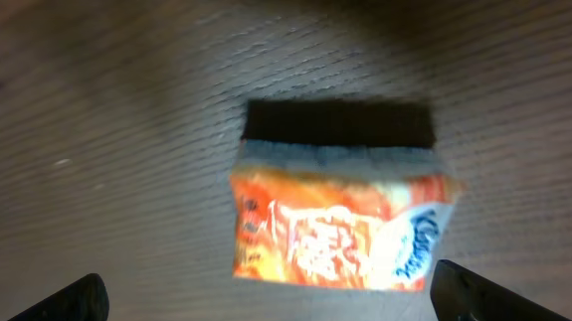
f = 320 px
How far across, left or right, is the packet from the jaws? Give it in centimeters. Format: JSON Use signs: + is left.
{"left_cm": -2.6}
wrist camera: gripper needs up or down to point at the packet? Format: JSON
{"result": "up"}
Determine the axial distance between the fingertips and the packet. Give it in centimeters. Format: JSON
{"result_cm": 1.5}
